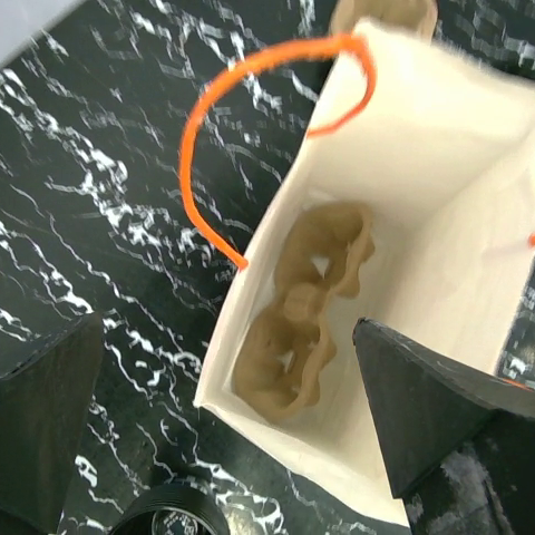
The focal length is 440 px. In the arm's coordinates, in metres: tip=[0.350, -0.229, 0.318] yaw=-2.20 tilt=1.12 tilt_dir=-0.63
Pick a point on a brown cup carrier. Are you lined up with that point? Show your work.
Brown cup carrier: at (332, 233)
Going straight down, the gripper lands at: (231, 365)
Error right in the image: about 0.103 m
Error up in the image: about 0.134 m
Image right, in the arm's axes = (cos(yaw), sin(yaw)) = (cos(-2.20), sin(-2.20)) = (-0.589, -0.808)
Image up, in the arm's axes = (-sin(yaw), cos(yaw)) = (0.808, -0.589)
Move = error right * image right + error up * image up = 0.103 * (-0.589, -0.808) + 0.134 * (0.808, -0.589) = (0.048, -0.162) m
Goal = tip + move = (0.350, -0.229) + (0.048, -0.162) = (0.398, -0.391) m
Distance to move = sqrt(0.048^2 + (-0.162)^2) = 0.169 m
Lined up (within 0.02 m)? 0.169 >= 0.02, so no
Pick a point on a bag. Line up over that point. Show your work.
Bag: at (451, 147)
Going straight down, the gripper lands at: (231, 365)
Error right in the image: about 0.138 m
Error up in the image: about 0.128 m
Image right, in the arm's axes = (cos(yaw), sin(yaw)) = (cos(-2.20), sin(-2.20)) = (-0.589, -0.808)
Image up, in the arm's axes = (-sin(yaw), cos(yaw)) = (0.808, -0.589)
Move = error right * image right + error up * image up = 0.138 * (-0.589, -0.808) + 0.128 * (0.808, -0.589) = (0.022, -0.187) m
Goal = tip + move = (0.350, -0.229) + (0.022, -0.187) = (0.372, -0.416) m
Distance to move = sqrt(0.022^2 + (-0.187)^2) = 0.188 m
Lined up before the move (within 0.02 m)? 0.188 >= 0.02, so no
